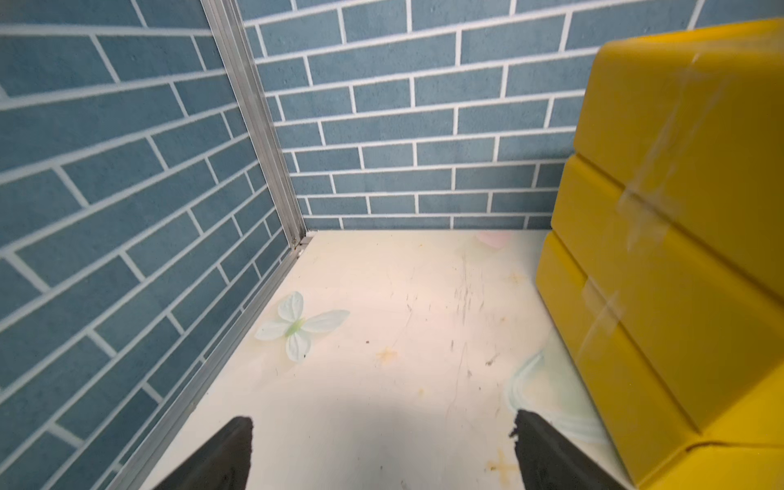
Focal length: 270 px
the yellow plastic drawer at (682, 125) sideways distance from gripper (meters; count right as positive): 0.162
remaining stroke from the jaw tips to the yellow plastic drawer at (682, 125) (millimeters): 102
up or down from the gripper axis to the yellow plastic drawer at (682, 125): up
